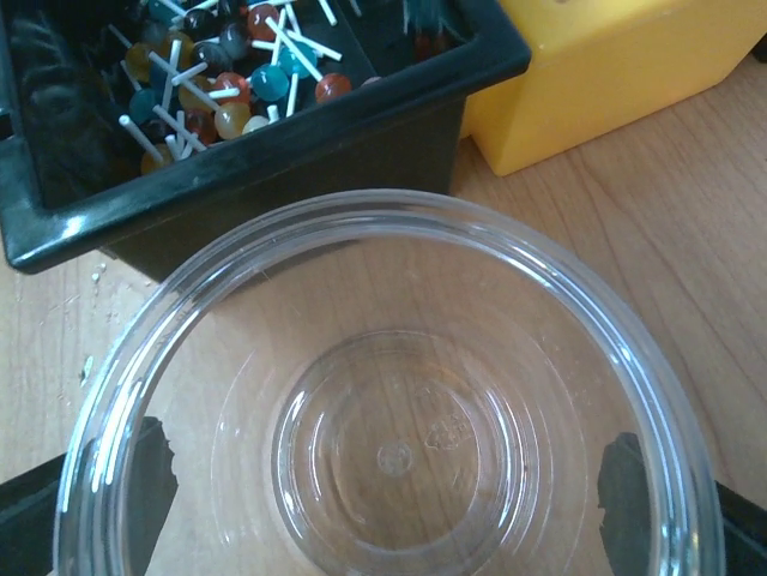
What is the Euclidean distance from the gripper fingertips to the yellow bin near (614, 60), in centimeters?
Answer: 12.4 cm from the fingertips.
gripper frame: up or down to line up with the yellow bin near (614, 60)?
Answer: The gripper should go up.
